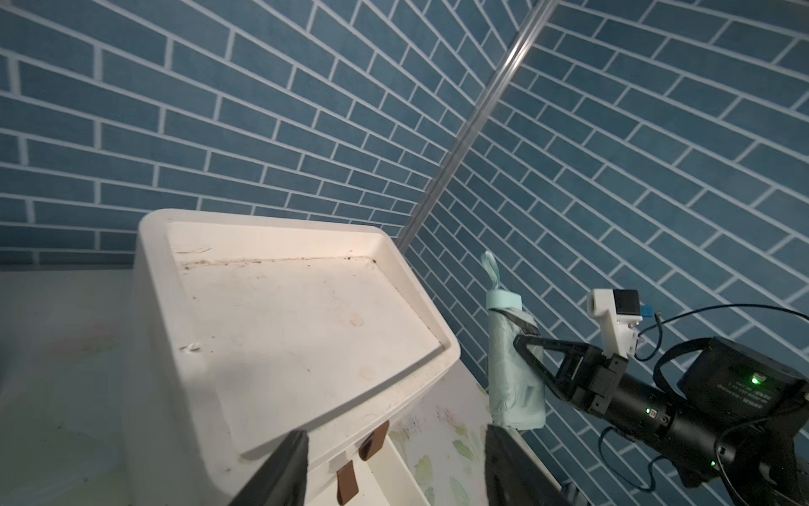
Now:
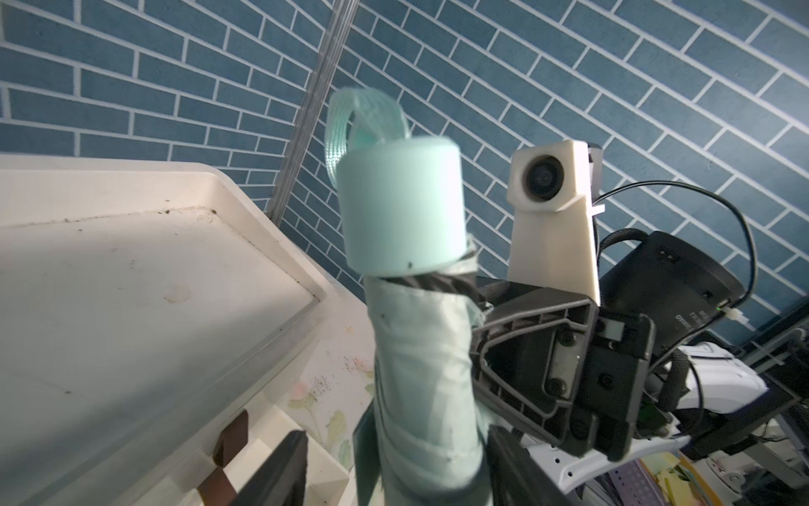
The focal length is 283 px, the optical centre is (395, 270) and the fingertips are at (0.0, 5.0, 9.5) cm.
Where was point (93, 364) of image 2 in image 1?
[318, 356]
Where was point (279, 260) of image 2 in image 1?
[417, 308]
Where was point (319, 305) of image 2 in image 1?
[445, 351]
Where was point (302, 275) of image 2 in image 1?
[434, 323]
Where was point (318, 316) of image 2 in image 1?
[446, 361]
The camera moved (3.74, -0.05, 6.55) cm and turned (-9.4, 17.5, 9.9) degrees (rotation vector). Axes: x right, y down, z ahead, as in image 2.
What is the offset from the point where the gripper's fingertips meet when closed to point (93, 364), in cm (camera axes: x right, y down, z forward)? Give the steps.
Match in image 1: (318, 356)
Lens distortion: small
Corrected for the turn = (318, 356) rotated by (9.4, -17.5, -9.9) degrees = (234, 336)
Disparity in x = 234 - 93 = 141 px
Pixels from centre = 234 - 395 = -161 px
Depth = (focal length × move right - pixels from centre × move ahead) / disparity = (283 × 3.74 - (-161) × 6.55) / 141 = (1058.42 - (-1054.55)) / 141 = 2112.97 / 141 = 15.0 cm
Right of the camera ≈ -16.0 cm
Down from the camera ≈ 4.6 cm
Offset = (right, down, depth) - fingertips = (-16.0, 4.6, 15.0) - (0.0, 5.0, 9.5) = (-16.0, -0.4, 5.5) cm
Between the fingers? no
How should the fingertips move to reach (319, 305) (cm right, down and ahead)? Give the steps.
Match in image 1: (445, 351)
Lens distortion: small
Corrected for the turn = (445, 351) rotated by (9.4, -17.5, -9.9) degrees = (367, 300)
Disparity in x = 367 - 319 = 48 px
Pixels from centre = 367 - 395 = -28 px
Depth = (focal length × move right - pixels from centre × move ahead) / disparity = (283 × 3.74 - (-28) × 6.55) / 48 = (1058.42 - (-183.4)) / 48 = 1241.82 / 48 = 25.9 cm
Right of the camera ≈ -6.9 cm
Down from the camera ≈ 2.9 cm
Offset = (right, down, depth) - fingertips = (-6.9, 2.9, 25.9) - (0.0, 5.0, 9.5) = (-6.9, -2.1, 16.4) cm
Between the fingers? no
